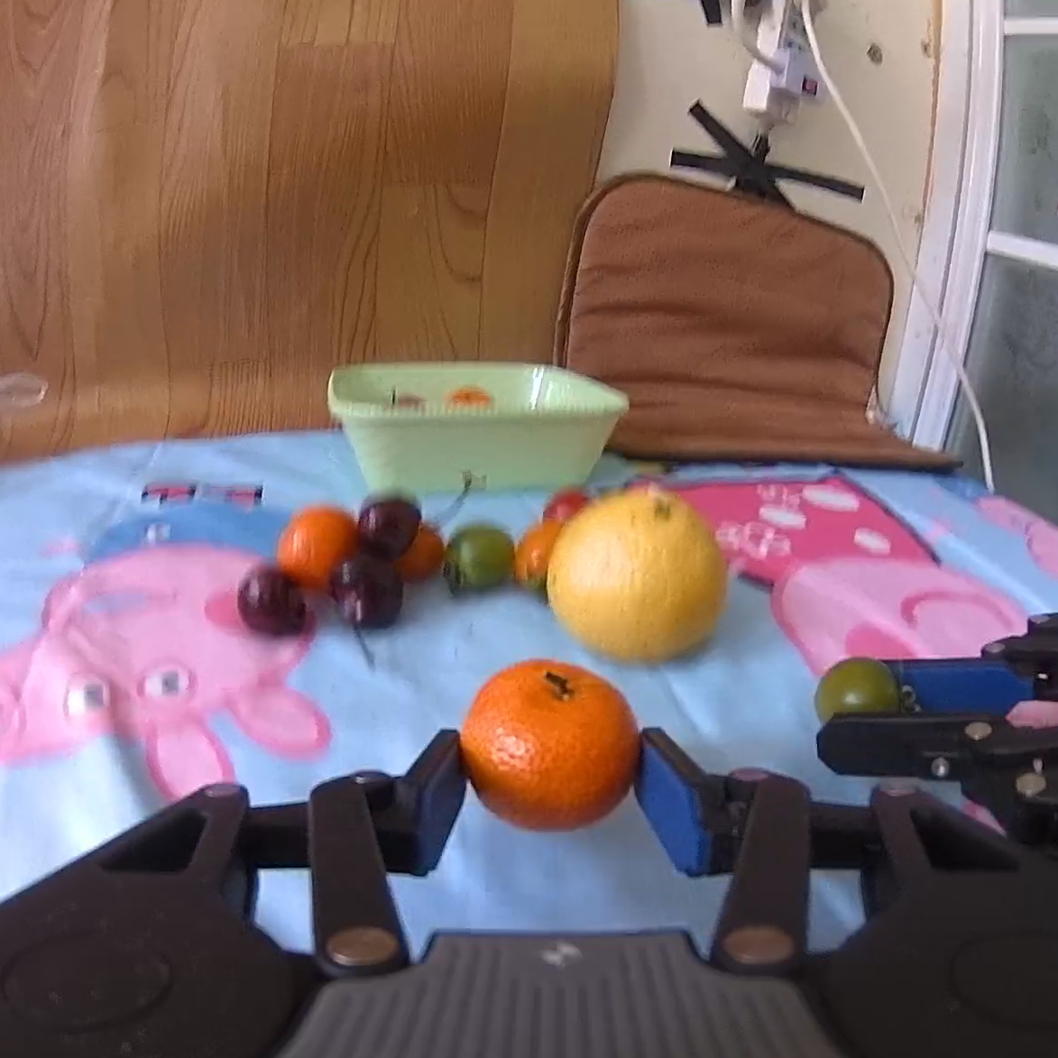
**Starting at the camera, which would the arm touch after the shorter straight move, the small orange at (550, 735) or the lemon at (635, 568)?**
the small orange

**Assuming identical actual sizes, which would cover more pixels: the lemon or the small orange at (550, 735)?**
the small orange

